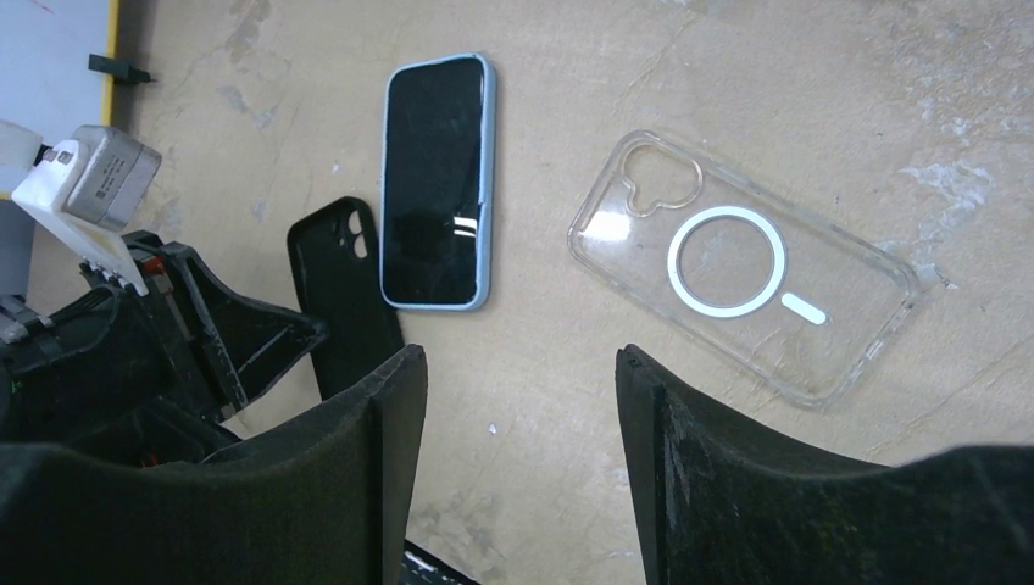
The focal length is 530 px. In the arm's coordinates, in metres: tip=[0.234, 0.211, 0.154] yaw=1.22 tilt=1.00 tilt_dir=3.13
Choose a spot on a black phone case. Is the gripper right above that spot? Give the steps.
Black phone case: pixel (335, 274)
Spot straight below the gripper: (649, 336)
Error right in the image ≈ -0.218 m
Error up in the image ≈ 0.039 m
Image right, in the arm's axes = (cos(yaw), sin(yaw)) = (cos(1.22), sin(1.22)) = (0.344, 0.939)
Image up, in the arm's axes = (-sin(yaw), cos(yaw)) = (-0.939, 0.344)
Move = error right × image right + error up × image up = -0.218 × (0.344, 0.939) + 0.039 × (-0.939, 0.344) = (-0.112, -0.191) m
Target = tip + move = (0.234, 0.211) + (-0.112, -0.191) = (0.122, 0.020) m
Distance to move = √((-0.112)² + (-0.191)²) = 0.221 m
Lined up (within 0.02 m)? 0.221 ≥ 0.02, so no
